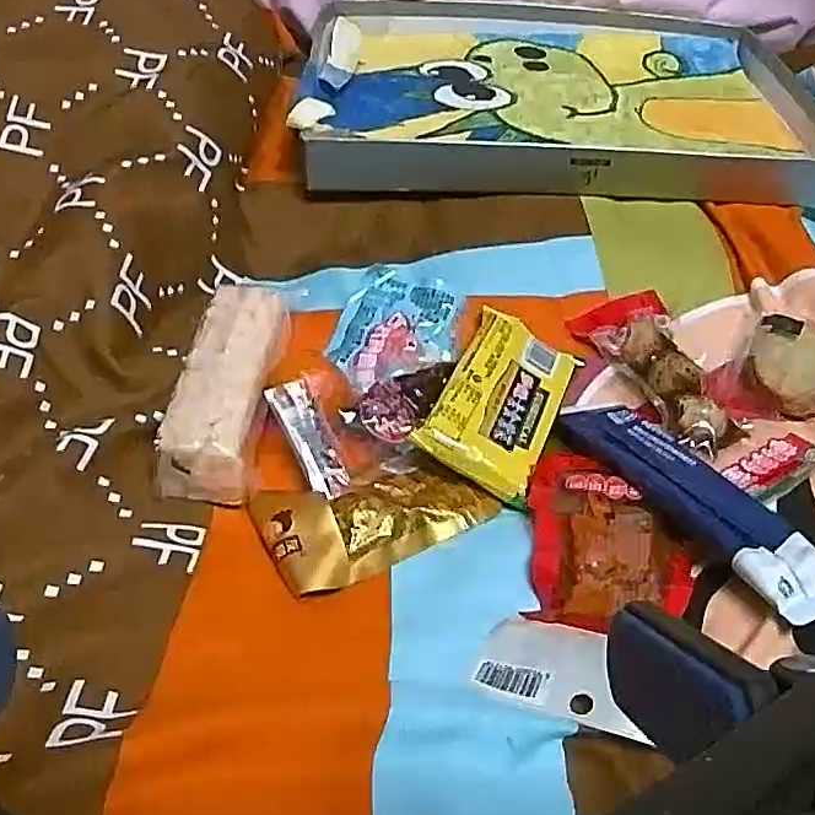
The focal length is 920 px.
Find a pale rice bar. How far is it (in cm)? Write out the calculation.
Location: (222, 392)
Endpoints: (177, 382), (260, 402)
Size in pixels = √((260 - 177)² + (402 - 382)²) = 85 px
Real size ≈ 3.6 cm
Depth = focal length × real size / size in pixels = 920 × 3.6 / 85 = 39.0 cm
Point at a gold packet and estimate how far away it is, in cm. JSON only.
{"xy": [363, 533], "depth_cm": 35.0}
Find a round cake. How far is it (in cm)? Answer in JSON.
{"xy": [793, 367], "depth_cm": 40.8}
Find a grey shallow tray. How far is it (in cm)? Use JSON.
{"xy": [572, 177], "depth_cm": 50.3}
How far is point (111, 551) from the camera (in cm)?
32.0
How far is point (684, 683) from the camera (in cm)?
10.8
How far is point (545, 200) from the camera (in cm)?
51.1
